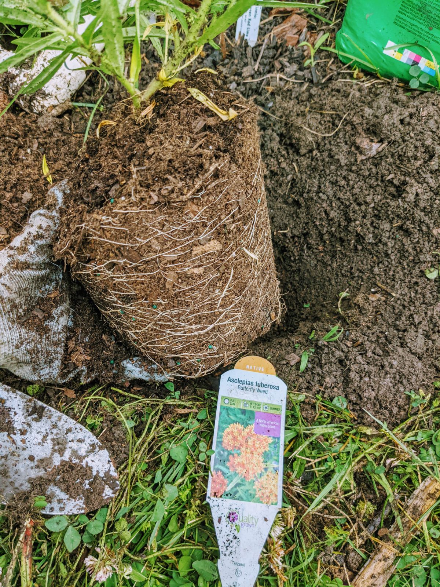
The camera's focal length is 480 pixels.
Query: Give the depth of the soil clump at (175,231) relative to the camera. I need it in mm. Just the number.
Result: 313
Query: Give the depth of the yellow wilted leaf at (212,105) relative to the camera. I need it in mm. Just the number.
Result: 322
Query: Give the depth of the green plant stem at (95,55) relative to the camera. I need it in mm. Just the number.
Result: 279
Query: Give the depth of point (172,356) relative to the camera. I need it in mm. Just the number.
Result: 396
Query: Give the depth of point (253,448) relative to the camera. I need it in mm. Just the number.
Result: 399
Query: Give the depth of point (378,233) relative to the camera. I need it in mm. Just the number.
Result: 444
